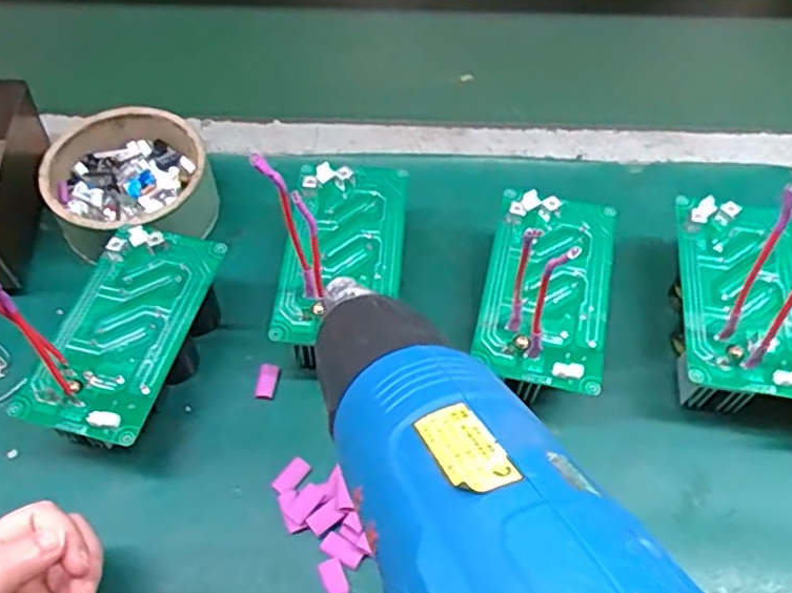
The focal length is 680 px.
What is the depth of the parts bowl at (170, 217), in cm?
53.0
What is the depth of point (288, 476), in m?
0.431
